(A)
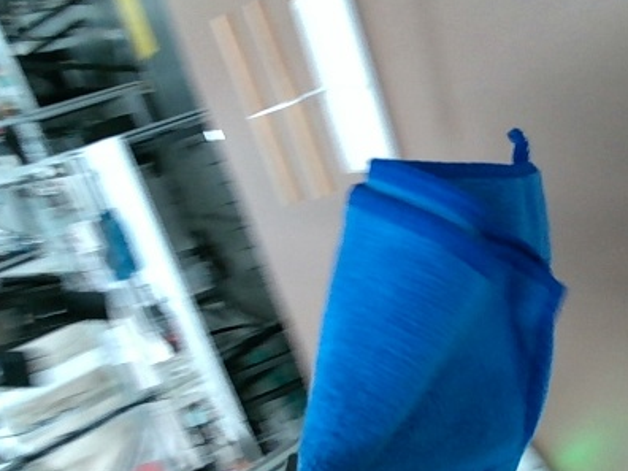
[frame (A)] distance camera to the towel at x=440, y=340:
13.5 cm
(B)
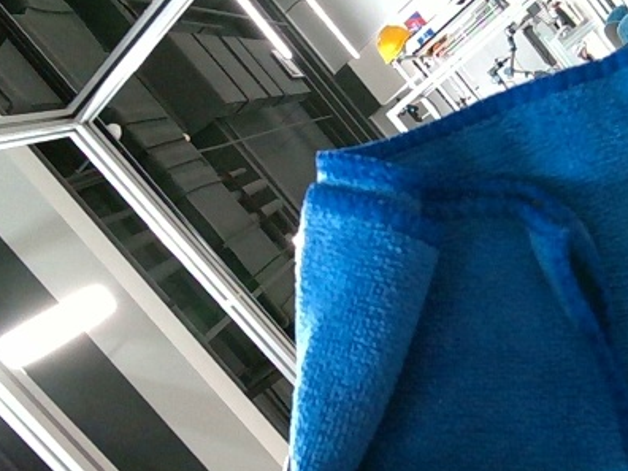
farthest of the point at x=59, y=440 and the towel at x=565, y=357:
the point at x=59, y=440
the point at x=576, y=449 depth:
14.0 cm
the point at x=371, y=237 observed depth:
13.8 cm
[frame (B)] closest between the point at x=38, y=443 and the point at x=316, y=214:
the point at x=316, y=214
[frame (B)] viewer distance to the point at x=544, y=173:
15.3 cm
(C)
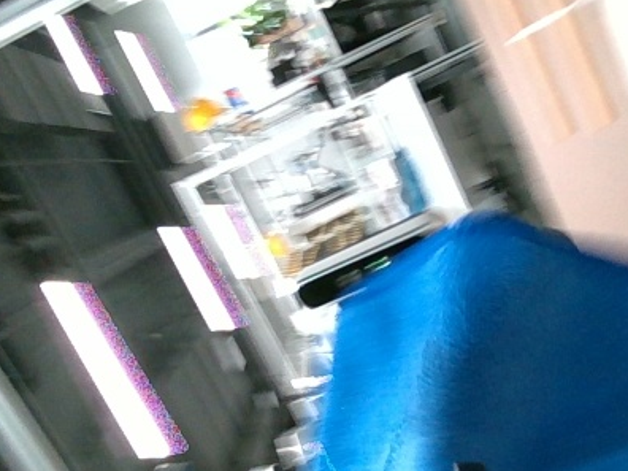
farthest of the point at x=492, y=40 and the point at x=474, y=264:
the point at x=492, y=40
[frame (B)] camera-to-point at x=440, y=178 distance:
15.0 cm
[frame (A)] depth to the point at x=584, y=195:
56.6 cm
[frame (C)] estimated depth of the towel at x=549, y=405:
19.1 cm
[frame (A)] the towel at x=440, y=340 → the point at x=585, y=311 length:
55.0 cm
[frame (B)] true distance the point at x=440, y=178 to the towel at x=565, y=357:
5.4 cm
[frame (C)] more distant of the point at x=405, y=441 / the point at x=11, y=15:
the point at x=11, y=15
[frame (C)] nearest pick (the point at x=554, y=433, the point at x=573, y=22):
the point at x=554, y=433
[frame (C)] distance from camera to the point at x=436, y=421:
18.3 cm
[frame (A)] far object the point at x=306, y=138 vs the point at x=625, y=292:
the point at x=306, y=138
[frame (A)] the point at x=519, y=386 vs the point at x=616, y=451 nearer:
the point at x=519, y=386
